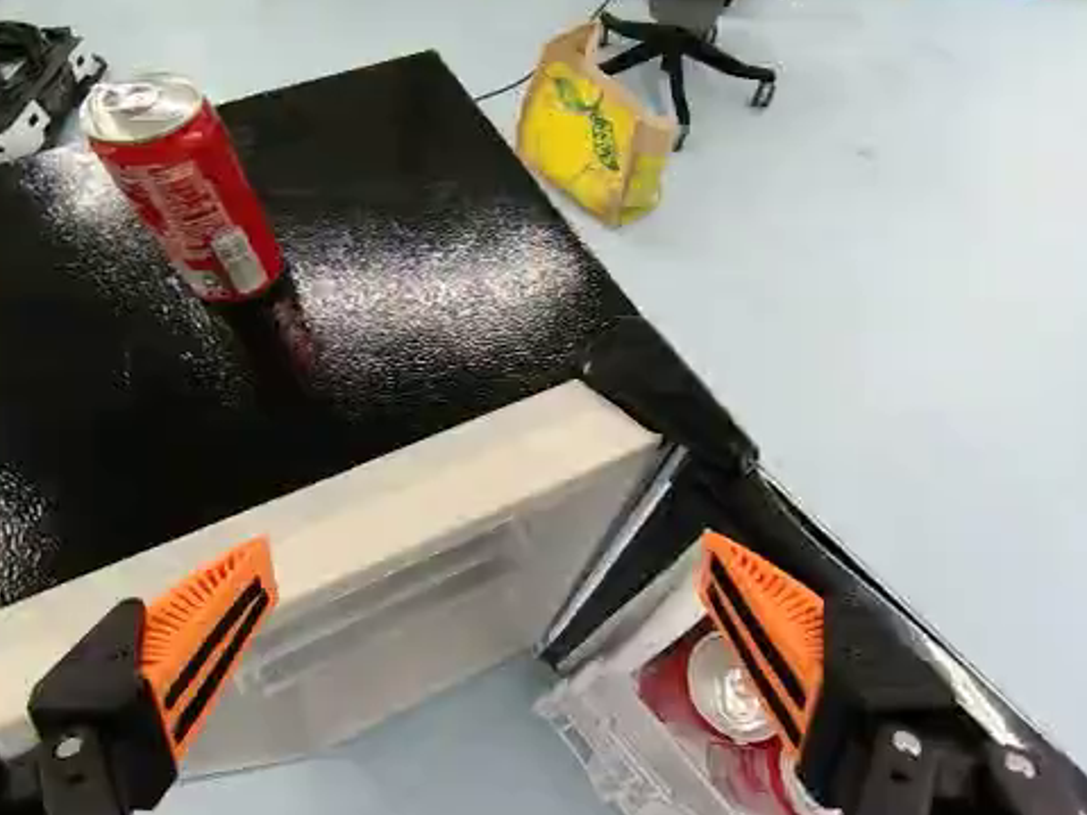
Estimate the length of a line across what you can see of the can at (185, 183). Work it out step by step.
Actual size ≈ 5.5 cm
Opposite edges: (141, 215), (232, 151)
Size in the image = √((232 - 141)² + (215 - 151)²) = 111 px
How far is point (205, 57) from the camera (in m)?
1.92
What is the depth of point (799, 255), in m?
1.43
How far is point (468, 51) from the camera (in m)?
1.93
